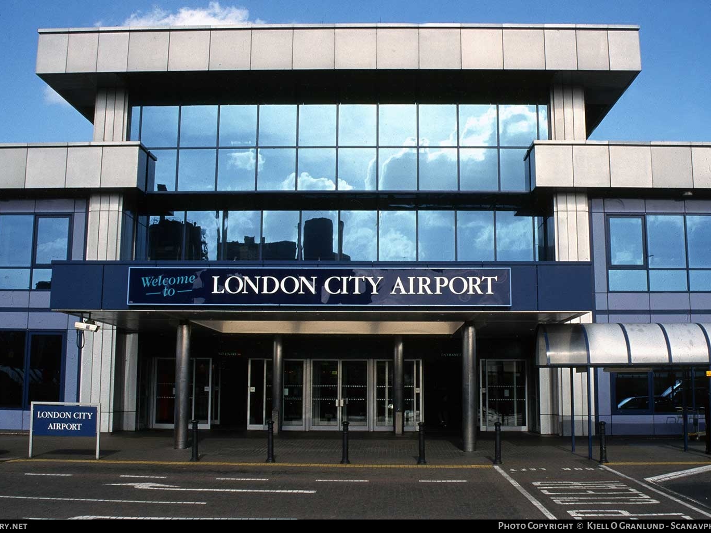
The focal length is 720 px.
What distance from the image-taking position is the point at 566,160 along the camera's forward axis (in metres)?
22.4

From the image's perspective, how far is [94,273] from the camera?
17787 millimetres

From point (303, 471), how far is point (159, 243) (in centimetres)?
1151

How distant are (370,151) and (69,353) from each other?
11.9 m

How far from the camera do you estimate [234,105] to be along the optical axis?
24.1 metres

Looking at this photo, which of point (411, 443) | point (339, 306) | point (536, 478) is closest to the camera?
point (536, 478)

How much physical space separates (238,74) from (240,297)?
9.32m

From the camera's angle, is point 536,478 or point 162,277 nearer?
point 536,478

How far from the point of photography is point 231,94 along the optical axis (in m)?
24.2

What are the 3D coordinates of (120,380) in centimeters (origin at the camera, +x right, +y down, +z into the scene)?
(-769, 373, 2332)

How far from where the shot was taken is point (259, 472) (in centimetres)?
1538

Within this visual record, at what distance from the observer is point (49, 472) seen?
1515 cm

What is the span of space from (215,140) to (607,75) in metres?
12.8

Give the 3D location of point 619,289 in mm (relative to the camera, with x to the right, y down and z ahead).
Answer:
(8325, 729, 22680)

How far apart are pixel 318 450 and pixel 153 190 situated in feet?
34.0

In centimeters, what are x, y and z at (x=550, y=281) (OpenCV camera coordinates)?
(468, 36, 1725)

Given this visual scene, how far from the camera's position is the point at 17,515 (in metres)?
10.6

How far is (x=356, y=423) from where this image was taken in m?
24.8

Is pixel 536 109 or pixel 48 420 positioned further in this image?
pixel 536 109

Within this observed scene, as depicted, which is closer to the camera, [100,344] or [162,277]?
[162,277]

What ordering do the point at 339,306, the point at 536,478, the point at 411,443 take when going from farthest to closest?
1. the point at 411,443
2. the point at 339,306
3. the point at 536,478

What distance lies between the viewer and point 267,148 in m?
23.5

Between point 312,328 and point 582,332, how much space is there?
814cm
